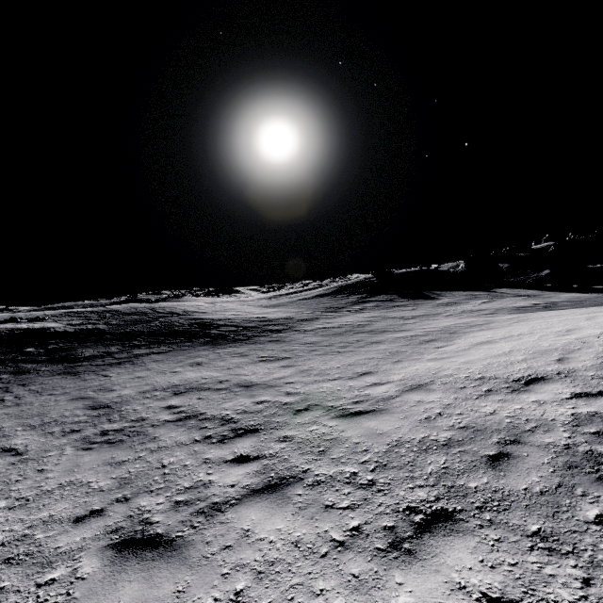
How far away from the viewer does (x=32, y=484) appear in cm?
551

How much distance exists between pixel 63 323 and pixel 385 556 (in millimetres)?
27059

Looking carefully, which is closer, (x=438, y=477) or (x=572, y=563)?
(x=572, y=563)

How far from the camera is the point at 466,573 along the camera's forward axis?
265 cm

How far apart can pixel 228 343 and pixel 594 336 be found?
14275 millimetres

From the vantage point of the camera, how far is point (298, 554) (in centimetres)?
317

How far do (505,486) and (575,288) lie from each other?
29.3 metres

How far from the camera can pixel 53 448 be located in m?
6.86

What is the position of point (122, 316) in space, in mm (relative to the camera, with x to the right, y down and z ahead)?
(-14888, 1218, 25141)

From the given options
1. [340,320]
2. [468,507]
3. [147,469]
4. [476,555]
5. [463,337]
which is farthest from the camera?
[340,320]

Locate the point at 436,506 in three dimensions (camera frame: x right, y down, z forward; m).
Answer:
(1.56, 2.37, 3.48)

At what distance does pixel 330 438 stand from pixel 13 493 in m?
5.67

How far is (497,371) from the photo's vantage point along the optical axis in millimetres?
6852

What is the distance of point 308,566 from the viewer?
300cm

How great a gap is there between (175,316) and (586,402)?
24573 mm

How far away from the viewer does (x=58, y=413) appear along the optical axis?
29.5 feet

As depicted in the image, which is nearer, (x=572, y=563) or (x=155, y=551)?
(x=572, y=563)

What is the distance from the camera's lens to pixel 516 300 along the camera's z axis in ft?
60.5

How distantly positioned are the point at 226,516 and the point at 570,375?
257 inches

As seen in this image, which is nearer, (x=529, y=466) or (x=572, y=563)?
(x=572, y=563)

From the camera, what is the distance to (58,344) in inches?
703

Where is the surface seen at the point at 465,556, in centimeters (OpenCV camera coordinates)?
(153, 237, 281)

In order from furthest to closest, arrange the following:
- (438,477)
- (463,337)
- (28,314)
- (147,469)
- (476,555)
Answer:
(28,314)
(463,337)
(147,469)
(438,477)
(476,555)
